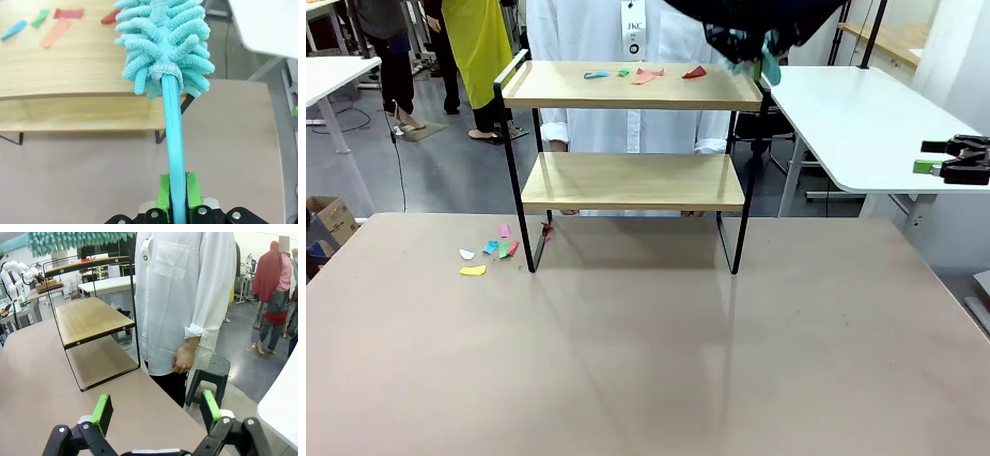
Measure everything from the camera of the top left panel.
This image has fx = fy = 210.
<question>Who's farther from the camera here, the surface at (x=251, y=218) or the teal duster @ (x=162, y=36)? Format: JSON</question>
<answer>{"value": "teal duster @ (x=162, y=36)"}</answer>
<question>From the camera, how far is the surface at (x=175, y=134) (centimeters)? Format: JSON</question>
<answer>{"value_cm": 11.9}</answer>
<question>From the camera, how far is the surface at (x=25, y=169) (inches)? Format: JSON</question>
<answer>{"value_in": 20.3}</answer>
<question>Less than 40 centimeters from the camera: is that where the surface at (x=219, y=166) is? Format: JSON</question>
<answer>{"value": false}</answer>
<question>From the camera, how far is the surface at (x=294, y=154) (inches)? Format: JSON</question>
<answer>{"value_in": 61.0}</answer>
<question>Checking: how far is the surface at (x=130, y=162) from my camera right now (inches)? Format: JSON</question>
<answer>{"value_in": 21.7}</answer>
